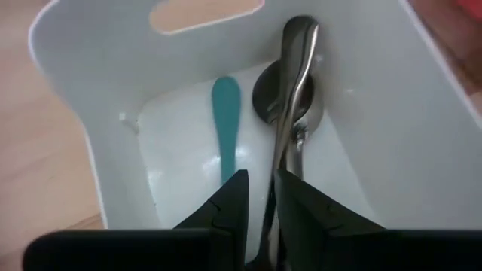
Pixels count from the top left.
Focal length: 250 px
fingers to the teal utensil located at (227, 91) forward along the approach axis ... 2.7 inches
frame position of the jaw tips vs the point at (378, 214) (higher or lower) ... Higher
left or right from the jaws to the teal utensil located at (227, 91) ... Left
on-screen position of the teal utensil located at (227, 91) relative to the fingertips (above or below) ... Above
